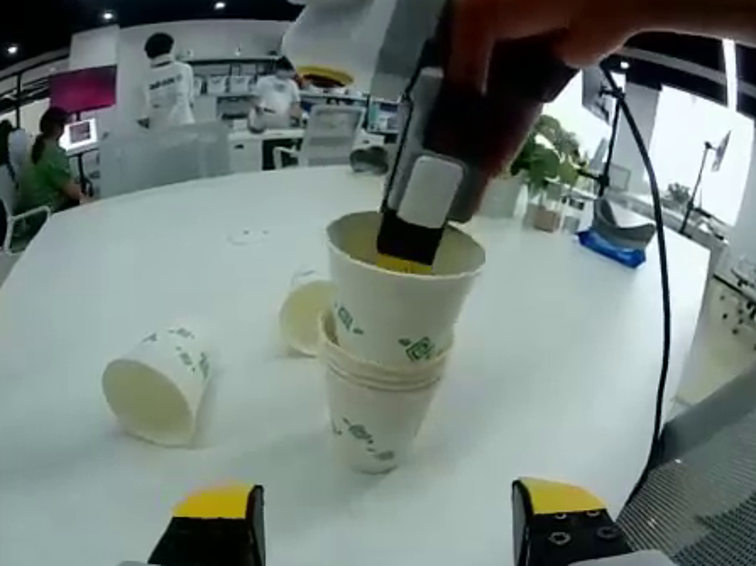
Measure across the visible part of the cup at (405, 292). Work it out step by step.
Physical size ≈ 5.6 cm
Endpoints: (331, 278), (462, 304)
Size in the image = √((462 − 331)² + (304 − 278)²) = 134 px
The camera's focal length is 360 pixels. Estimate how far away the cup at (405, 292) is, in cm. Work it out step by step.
Distance from the camera = focal length × physical size / size in the image = 360 × 5.6 / 134 = 15.0 cm
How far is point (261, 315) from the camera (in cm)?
36.2
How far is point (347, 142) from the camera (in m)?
2.36
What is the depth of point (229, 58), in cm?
332.3
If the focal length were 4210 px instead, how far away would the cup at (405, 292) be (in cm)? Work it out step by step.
Distance from the camera = focal length × physical size / size in the image = 4210 × 5.6 / 134 = 175.9 cm
